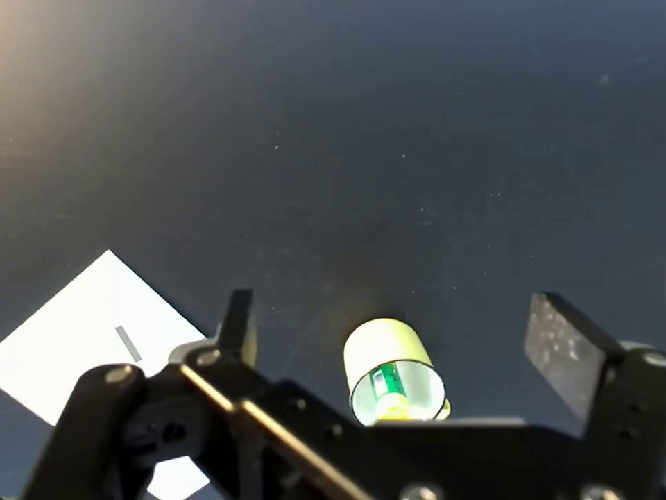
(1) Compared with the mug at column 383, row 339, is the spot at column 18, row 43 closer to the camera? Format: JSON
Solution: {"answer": true}
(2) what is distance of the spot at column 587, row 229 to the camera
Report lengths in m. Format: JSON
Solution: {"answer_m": 0.551}
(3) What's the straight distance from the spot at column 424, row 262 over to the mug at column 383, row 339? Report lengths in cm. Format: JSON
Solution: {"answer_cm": 9.3}
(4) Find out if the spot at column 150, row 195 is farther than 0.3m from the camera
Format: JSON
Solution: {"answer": true}
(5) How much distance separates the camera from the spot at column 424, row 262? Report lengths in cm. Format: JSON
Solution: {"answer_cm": 54.4}
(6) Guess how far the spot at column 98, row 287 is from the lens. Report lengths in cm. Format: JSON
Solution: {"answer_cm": 51.0}
